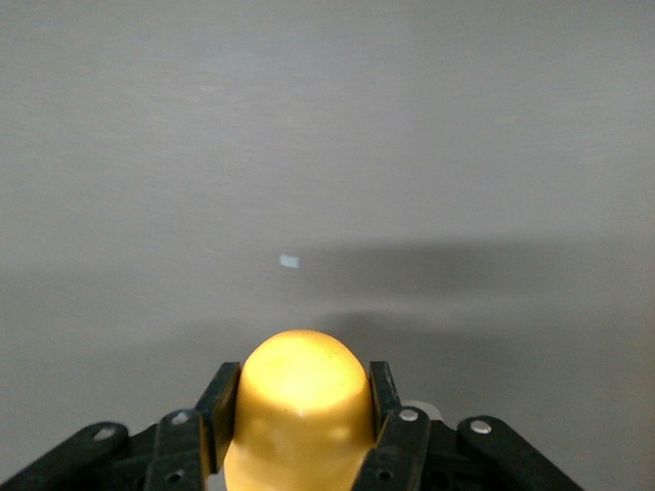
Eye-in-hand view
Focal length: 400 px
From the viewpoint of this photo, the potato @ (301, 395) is 14.1 centimeters away.
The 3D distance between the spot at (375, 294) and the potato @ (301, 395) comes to 9.8 centimeters.
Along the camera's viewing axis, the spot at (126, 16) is 20.6 centimeters out.
